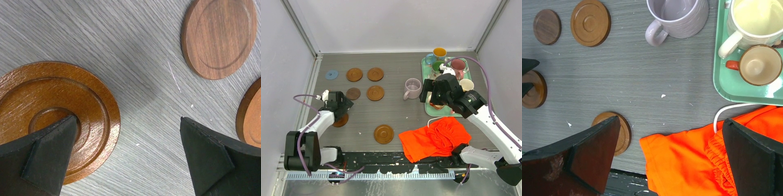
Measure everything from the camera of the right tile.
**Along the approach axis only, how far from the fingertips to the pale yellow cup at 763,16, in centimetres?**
23.8 cm ahead.

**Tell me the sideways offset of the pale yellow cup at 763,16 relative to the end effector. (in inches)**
6.6 in to the right, approximately.

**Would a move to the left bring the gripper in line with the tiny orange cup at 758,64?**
no

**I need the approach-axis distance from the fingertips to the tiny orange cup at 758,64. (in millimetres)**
175 mm or so.

